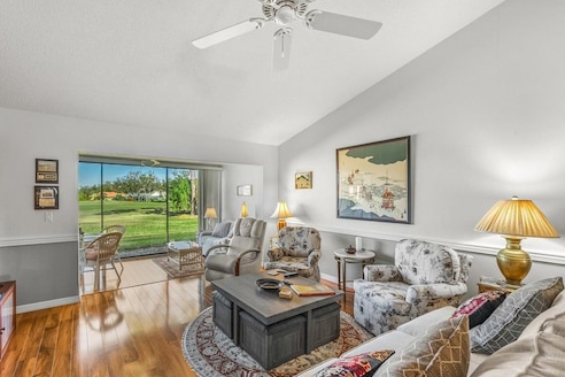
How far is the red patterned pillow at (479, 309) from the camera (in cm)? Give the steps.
Opposite edges: (468, 329), (505, 291)
Real span ≈ 29.7 cm
Apparent span = √((505 − 468)² + (329 − 291)²) = 53 px
Focal length ≈ 270 px
Depth = focal length × real span / apparent span = 270 × 29.7 / 53 = 151.3 cm
